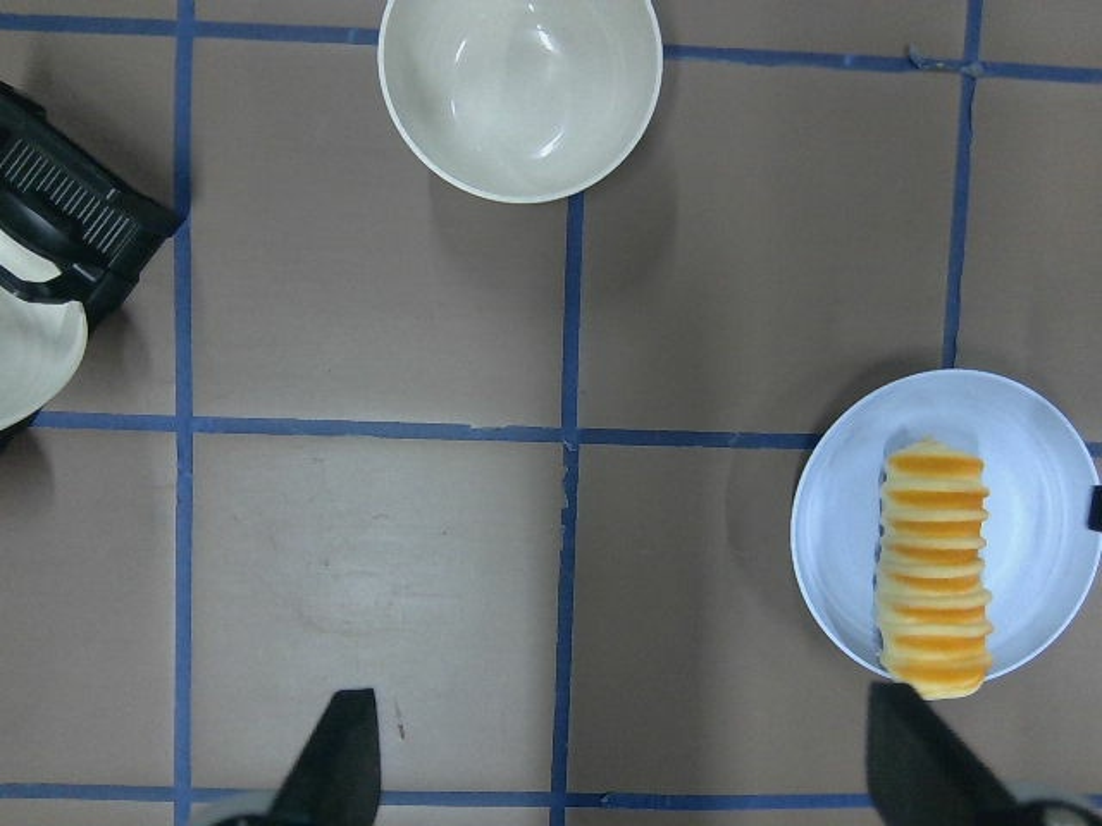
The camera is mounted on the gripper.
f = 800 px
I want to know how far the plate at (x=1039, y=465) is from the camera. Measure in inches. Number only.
20.2
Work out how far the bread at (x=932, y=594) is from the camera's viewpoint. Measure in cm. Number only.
47.0
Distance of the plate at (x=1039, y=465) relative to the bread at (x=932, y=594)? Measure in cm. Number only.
12.4
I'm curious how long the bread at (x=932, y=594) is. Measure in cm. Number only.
15.4
